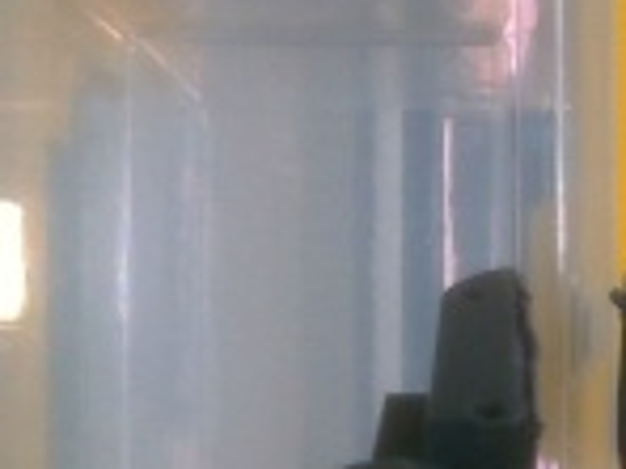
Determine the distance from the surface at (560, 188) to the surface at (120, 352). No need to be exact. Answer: Approx. 7 centimetres.
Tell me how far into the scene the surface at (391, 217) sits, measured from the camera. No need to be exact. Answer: Approx. 12 centimetres.
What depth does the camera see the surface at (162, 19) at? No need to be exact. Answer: Approx. 13 centimetres.
